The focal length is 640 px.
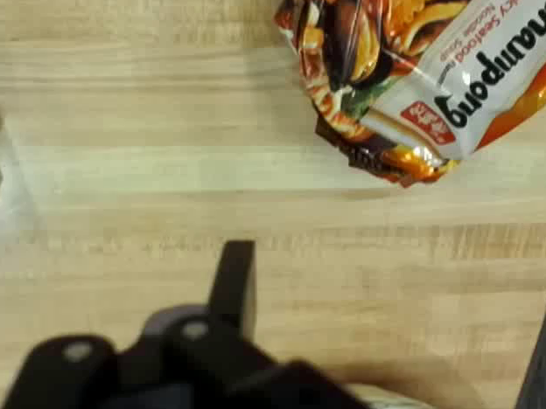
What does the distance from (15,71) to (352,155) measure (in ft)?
0.52

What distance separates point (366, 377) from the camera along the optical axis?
43.0 centimetres

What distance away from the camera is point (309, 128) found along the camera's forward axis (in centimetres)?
33.0

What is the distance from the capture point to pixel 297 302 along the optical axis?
39.0cm

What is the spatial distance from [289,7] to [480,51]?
0.286ft

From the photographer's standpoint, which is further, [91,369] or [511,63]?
[511,63]

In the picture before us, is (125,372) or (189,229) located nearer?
(125,372)

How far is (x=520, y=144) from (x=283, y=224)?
0.14 m

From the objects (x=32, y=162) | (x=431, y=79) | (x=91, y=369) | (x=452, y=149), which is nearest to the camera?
(x=91, y=369)

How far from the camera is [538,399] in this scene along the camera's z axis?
2.06m

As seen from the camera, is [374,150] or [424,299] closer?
[374,150]

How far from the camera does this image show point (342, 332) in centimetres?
40.7

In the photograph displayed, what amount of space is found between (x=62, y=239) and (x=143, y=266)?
0.148 feet

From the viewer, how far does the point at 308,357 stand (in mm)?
415

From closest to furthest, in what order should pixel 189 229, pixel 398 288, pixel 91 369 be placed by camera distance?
pixel 91 369
pixel 189 229
pixel 398 288

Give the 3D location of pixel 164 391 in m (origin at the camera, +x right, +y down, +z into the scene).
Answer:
(-0.018, 0.032, 0.111)

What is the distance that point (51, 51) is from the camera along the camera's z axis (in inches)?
11.68

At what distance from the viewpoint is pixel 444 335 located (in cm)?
41.8

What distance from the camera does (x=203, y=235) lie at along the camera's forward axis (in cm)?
35.7

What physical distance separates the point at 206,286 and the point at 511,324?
205 mm

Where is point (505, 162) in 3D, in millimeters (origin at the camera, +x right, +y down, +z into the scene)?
(131, -24, 354)

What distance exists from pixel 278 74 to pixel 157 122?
6.4 centimetres

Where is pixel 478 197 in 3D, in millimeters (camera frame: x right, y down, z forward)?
(119, -4, 364)
